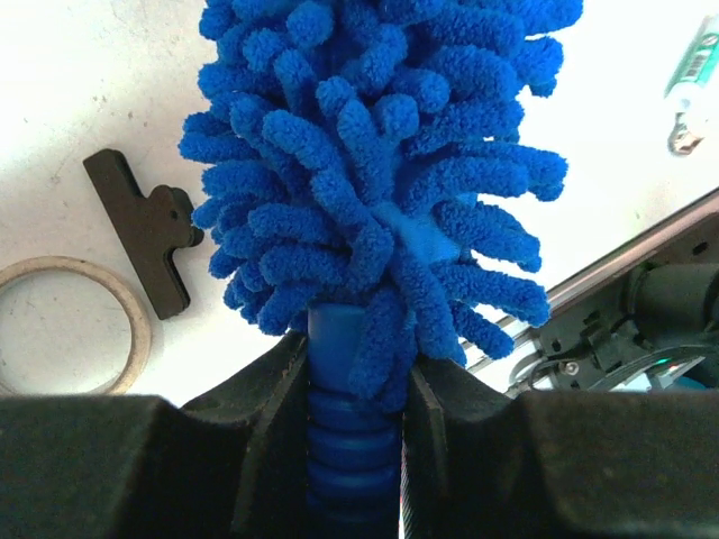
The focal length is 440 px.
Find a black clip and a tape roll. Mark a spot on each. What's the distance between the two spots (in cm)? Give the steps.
Black clip: at (153, 225), depth ≈ 24.4 cm
Tape roll: at (140, 330), depth ≈ 24.8 cm
Offset in the image plane ≈ 6.0 cm
Depth offset = 24.8 − 24.4 = 0.4 cm
Total distance = √(offset in the image plane² + depth offset²) = √(6.0² + 0.4²) = 6.0 cm
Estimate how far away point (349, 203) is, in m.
0.091
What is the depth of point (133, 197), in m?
0.244
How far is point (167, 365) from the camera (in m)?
0.260
